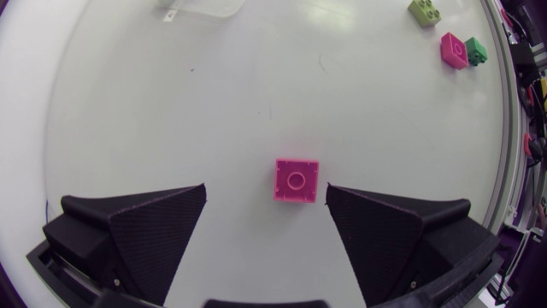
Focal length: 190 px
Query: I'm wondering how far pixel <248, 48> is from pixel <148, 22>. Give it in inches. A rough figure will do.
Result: 6 in
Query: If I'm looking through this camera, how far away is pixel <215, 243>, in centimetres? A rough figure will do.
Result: 17 cm
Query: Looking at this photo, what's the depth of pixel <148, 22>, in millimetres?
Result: 188 mm
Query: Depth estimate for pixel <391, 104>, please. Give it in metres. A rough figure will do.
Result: 0.15 m
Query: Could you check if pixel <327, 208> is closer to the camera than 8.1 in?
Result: yep
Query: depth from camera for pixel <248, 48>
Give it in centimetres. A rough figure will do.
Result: 17 cm
